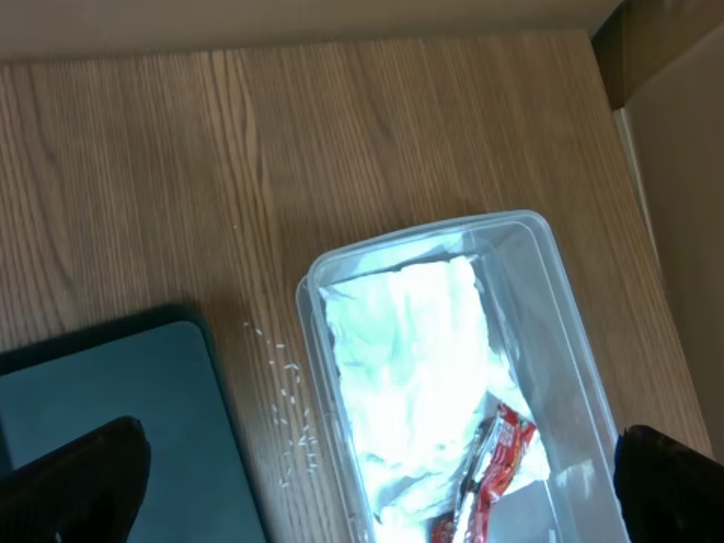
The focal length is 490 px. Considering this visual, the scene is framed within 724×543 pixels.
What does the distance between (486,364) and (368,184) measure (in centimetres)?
19.2

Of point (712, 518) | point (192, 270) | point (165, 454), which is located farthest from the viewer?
point (192, 270)

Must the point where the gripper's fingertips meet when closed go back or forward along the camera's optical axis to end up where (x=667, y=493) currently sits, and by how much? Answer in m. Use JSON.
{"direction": "back", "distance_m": 0.018}

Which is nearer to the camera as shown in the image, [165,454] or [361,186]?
[165,454]

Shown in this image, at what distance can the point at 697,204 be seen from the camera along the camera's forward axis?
18.49 inches

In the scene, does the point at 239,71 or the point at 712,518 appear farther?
the point at 239,71

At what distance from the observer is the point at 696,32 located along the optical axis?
0.450 m

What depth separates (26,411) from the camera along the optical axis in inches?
14.39

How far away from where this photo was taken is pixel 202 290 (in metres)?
0.406

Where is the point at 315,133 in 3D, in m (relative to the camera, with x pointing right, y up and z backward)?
(-0.041, 0.126, -0.450)

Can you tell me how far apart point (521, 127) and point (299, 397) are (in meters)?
0.341

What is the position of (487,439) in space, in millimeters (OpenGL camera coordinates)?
(104, -138, -396)

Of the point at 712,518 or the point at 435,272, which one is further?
the point at 435,272

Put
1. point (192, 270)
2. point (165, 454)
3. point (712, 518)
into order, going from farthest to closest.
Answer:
point (192, 270) > point (165, 454) > point (712, 518)

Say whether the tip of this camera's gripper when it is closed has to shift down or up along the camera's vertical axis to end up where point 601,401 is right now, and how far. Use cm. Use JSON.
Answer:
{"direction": "down", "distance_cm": 6.1}

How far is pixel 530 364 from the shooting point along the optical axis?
1.367ft

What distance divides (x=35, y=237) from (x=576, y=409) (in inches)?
17.34

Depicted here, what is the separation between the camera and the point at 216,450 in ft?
1.254

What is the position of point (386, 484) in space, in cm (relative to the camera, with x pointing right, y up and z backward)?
(2.0, -16.8, -38.3)

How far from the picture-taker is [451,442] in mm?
398

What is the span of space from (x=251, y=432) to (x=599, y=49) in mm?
578

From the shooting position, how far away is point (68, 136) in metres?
0.410

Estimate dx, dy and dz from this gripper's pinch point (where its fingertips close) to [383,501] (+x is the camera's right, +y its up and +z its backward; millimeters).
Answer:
(14, -146, -285)

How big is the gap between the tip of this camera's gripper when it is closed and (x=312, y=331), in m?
0.319

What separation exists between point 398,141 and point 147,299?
0.857ft

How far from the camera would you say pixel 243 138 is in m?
0.437

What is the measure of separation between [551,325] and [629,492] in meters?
0.300
